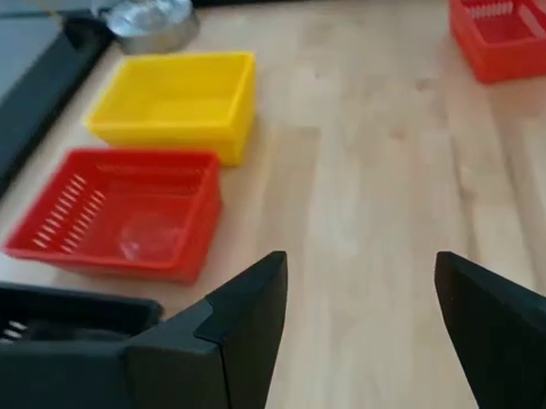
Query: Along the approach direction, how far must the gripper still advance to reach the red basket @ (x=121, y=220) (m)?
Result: 0.234
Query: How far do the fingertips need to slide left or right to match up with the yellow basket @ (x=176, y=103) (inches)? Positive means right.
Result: -7.4
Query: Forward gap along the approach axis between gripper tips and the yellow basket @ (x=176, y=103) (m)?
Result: 0.357
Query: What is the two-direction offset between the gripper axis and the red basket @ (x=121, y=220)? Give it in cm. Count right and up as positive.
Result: [-21.0, -7.8]
